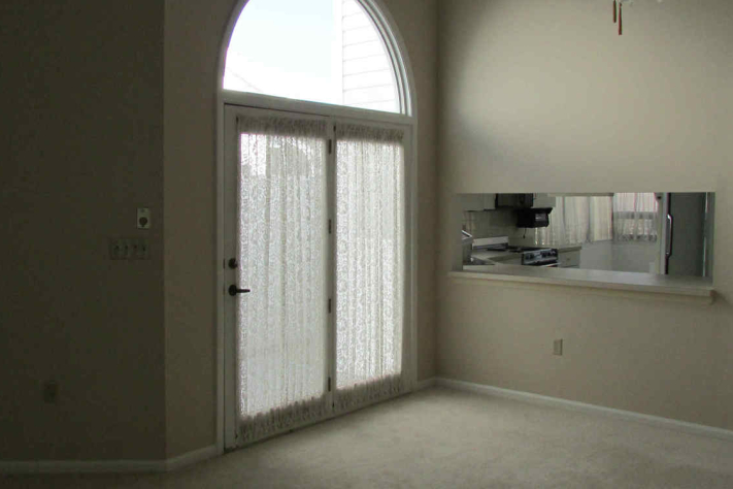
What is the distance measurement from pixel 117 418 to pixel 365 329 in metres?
1.82

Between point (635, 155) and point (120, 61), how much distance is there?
3245 millimetres

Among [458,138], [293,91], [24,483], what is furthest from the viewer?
[458,138]

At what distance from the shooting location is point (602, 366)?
5.04 metres

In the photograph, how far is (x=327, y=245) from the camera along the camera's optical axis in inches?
190

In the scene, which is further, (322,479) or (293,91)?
(293,91)

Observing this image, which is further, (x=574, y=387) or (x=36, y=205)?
(x=574, y=387)

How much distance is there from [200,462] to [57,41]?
94.7 inches

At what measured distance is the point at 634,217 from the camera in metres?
8.76

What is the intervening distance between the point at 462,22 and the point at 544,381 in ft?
9.11

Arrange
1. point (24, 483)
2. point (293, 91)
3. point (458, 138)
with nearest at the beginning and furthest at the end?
point (24, 483)
point (293, 91)
point (458, 138)

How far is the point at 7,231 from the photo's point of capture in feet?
12.8

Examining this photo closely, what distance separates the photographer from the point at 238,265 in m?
4.31

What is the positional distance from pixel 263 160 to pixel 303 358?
129cm

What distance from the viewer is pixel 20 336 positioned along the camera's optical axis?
156 inches

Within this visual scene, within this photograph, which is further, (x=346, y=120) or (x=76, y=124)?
(x=346, y=120)

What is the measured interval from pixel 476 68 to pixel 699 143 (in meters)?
1.76

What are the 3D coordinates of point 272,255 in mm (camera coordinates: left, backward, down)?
(569, -4489, 64)

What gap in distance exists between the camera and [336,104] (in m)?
4.89

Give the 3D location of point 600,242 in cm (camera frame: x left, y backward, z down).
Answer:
(-282, -883, -2)

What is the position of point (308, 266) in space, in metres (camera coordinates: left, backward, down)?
(0.37, -4.72, 0.14)

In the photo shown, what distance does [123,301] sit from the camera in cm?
399

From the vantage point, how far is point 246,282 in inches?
172
